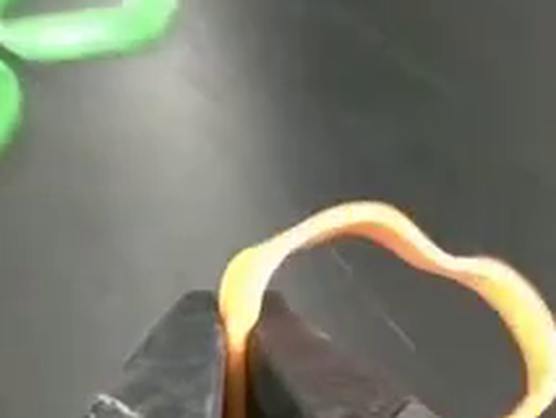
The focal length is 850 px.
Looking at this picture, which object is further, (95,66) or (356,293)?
(95,66)

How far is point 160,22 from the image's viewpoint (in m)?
0.258

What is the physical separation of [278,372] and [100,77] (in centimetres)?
18.8

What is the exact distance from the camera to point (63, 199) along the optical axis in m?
0.236

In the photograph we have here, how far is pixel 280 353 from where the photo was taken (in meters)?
0.085

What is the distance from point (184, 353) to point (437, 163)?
15.2 centimetres

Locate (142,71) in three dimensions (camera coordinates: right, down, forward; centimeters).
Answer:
(-4.1, -4.1, 25.1)

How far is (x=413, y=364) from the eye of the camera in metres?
0.203

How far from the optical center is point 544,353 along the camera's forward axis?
0.658 ft

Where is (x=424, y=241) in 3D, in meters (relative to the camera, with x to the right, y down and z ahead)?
(0.035, 0.008, 0.215)

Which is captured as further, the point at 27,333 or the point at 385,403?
the point at 27,333

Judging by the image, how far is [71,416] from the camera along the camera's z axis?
0.681 ft

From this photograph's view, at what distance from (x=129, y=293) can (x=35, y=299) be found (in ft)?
0.087

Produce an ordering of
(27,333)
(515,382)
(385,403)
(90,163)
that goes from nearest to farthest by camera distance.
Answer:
1. (385,403)
2. (515,382)
3. (27,333)
4. (90,163)

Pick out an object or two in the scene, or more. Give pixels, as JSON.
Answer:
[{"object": "orange band", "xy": [439, 291]}]

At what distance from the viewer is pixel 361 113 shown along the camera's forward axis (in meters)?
0.234

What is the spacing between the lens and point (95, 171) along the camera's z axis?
239 mm

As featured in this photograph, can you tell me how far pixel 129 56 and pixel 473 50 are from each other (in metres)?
0.099
